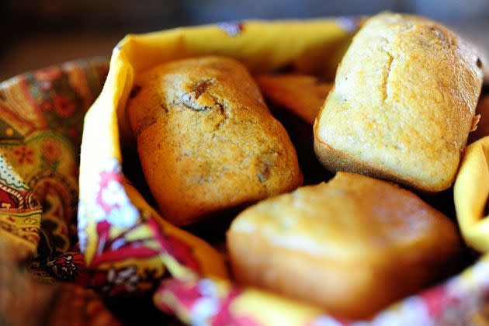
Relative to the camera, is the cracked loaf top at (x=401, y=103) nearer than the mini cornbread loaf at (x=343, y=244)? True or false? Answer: false
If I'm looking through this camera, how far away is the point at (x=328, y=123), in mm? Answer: 293 mm
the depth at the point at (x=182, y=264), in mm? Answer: 256 mm
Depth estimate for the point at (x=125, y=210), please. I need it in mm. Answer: 264 mm
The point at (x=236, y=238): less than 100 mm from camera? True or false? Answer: false
